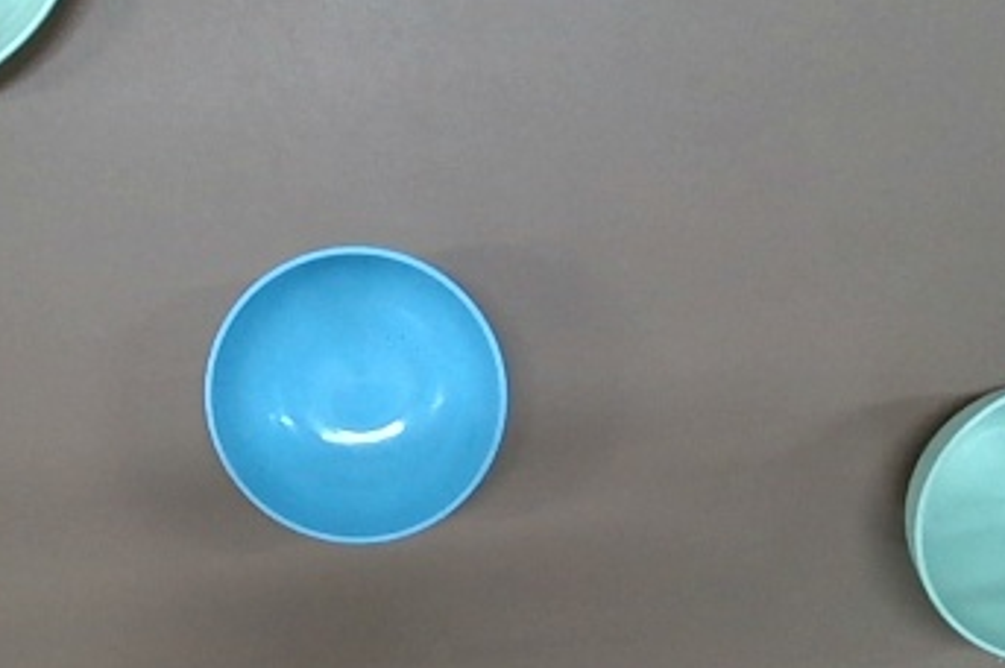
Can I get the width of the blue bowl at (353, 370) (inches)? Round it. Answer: 5 in or so.
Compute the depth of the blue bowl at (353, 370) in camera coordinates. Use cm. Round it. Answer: The blue bowl at (353, 370) sits about 54 cm away.
